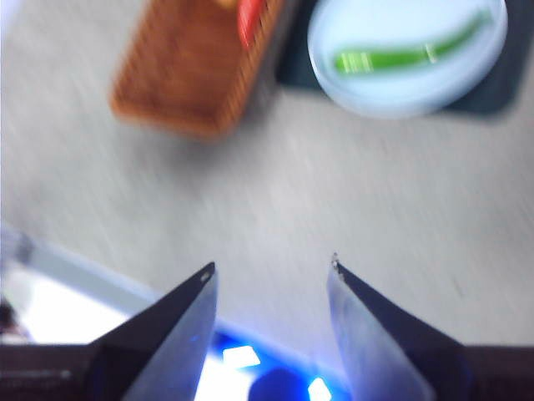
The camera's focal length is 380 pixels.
How far must I translate sideways so my jaws align with the long glossy green pepper at (351, 62), in cm? 9.1 right
Is the gripper going to be short of the long glossy green pepper at (351, 62) even after moving 15 cm in the direction it points? Yes.
